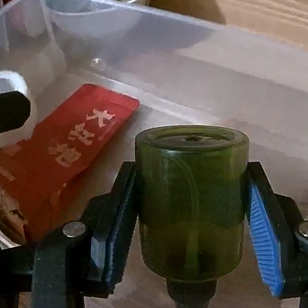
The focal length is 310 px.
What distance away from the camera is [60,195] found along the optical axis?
6.57 inches

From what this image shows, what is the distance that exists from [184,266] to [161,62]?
0.143m

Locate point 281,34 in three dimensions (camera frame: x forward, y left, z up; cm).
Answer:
(25.5, -12.0, 11.0)

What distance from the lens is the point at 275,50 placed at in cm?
15.4

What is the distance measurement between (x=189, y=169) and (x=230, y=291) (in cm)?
9.5

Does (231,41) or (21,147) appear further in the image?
(21,147)

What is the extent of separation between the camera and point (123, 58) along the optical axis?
21.9 cm

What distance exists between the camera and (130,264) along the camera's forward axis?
16.5 cm

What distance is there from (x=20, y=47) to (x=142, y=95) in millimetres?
105

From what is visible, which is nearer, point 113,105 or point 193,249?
point 193,249

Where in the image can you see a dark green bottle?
(192, 203)

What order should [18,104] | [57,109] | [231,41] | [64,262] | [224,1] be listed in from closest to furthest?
[64,262] < [18,104] < [231,41] < [57,109] < [224,1]

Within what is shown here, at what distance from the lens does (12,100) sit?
13.7 centimetres

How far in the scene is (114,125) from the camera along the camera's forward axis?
20.9 centimetres

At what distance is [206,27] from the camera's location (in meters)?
0.164

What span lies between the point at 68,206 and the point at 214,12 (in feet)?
0.729

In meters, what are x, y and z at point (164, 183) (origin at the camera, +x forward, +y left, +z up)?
(0.101, -0.003, -0.010)

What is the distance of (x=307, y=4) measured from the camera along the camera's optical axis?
0.220 m

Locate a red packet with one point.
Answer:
[65,153]
